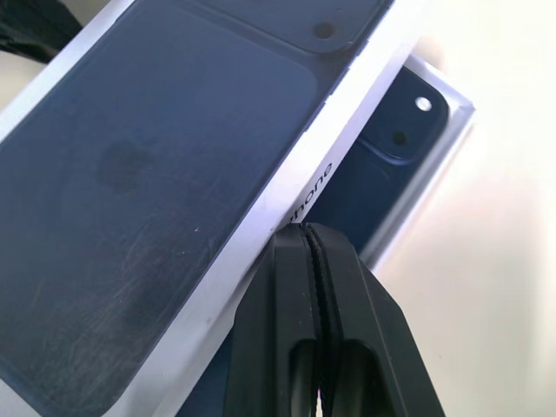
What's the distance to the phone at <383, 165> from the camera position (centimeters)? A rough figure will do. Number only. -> 14
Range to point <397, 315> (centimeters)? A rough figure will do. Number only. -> 6
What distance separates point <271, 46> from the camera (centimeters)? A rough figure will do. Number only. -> 11
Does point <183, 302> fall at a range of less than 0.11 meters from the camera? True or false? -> True.
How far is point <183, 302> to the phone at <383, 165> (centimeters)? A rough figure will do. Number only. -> 10
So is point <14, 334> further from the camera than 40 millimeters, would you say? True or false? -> True.
